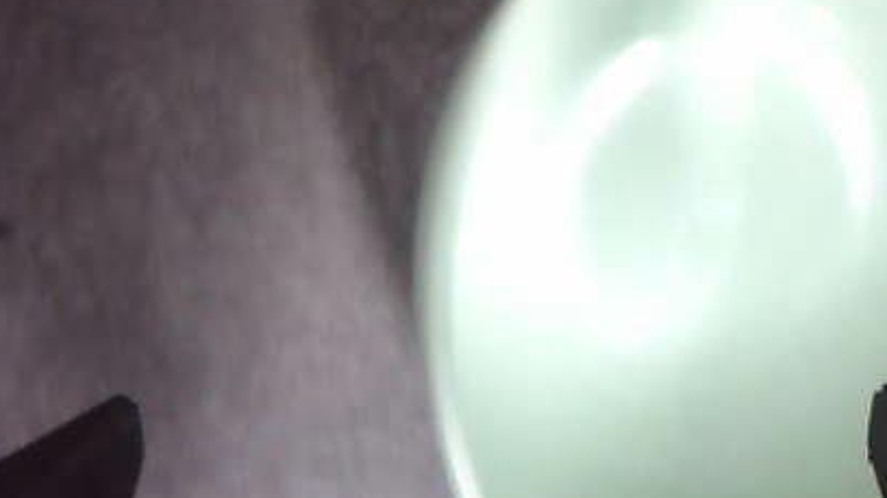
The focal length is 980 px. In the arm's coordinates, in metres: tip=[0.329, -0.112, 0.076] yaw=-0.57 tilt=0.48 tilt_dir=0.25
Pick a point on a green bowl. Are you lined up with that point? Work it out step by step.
Green bowl: at (814, 125)
Spot straight below the gripper: (443, 367)
Gap right in the picture ≈ 0.082 m
Gap up in the picture ≈ 0.039 m
Picture right, in the arm's axes = (cos(yaw), sin(yaw)) = (cos(-0.57), sin(-0.57)) = (0.842, -0.540)
Picture up, in the arm's axes = (-sin(yaw), cos(yaw)) = (0.540, 0.842)
Move = gap right * picture right + gap up * picture up = 0.082 * (0.842, -0.540) + 0.039 * (0.540, 0.842) = (0.090, -0.011) m
Goal = tip + move = (0.329, -0.112) + (0.090, -0.011) = (0.419, -0.123) m
Distance to move = sqrt(0.090^2 + (-0.011)^2) = 0.091 m
Lined up (within 0.02 m)? 0.091 >= 0.02, so no
